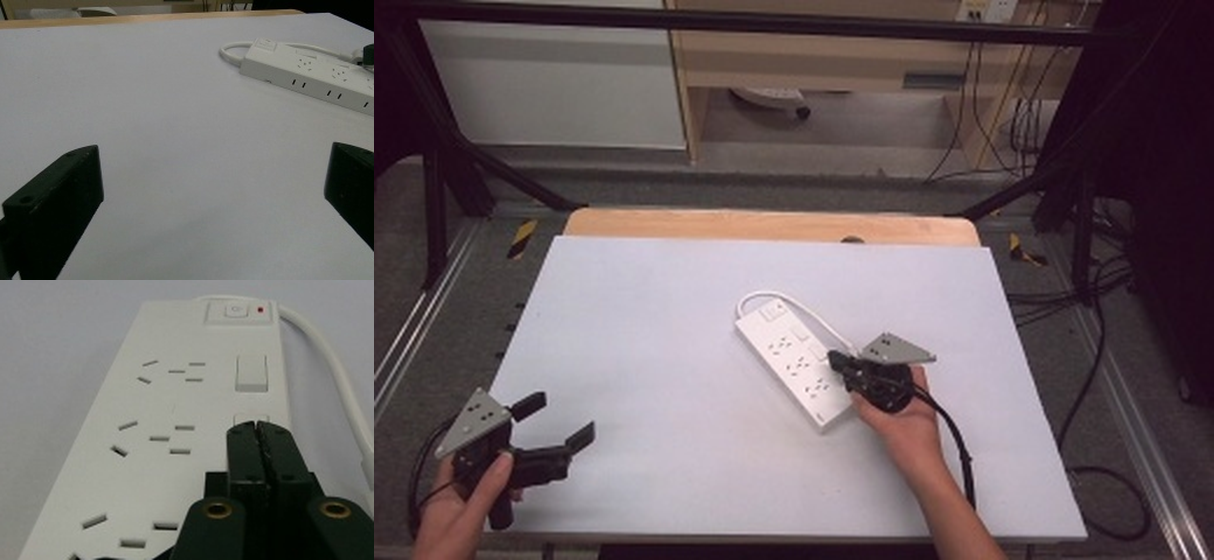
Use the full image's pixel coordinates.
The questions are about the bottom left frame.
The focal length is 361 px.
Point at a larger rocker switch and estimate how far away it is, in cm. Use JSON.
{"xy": [250, 373], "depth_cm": 16.5}
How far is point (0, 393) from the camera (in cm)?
20.3
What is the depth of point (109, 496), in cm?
12.1
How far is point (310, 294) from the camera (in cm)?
28.1
